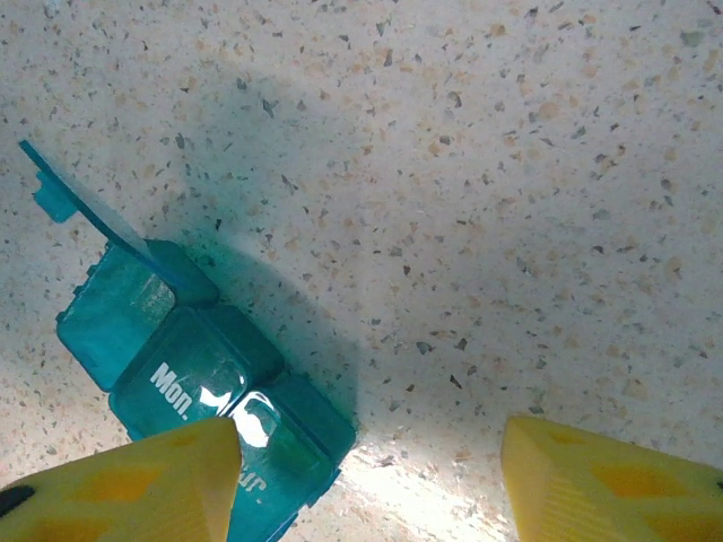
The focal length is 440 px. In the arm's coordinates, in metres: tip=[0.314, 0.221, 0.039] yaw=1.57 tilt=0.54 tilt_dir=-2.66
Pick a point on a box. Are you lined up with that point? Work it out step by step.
Box: at (193, 374)
Going straight down, the gripper lands at: (397, 403)
Offset right in the picture ~ -0.049 m
Offset up in the picture ~ 0.010 m
Picture right, in the arm's axes = (cos(yaw), sin(yaw)) = (cos(1.57), sin(1.57)) = (0.001, 1.000)
Picture up, in the arm's axes = (-sin(yaw), cos(yaw)) = (-1.000, 0.001)
Move = offset right * picture right + offset up * picture up = -0.049 * (0.001, 1.000) + 0.010 * (-1.000, 0.001) = (-0.010, -0.049) m
Target = tip + move = (0.314, 0.221) + (-0.010, -0.049) = (0.304, 0.172) m
Distance to move = sqrt((-0.010)**2 + (-0.049)**2) = 0.050 m
Lined up (within 0.02 m)? 0.050 >= 0.02, so no
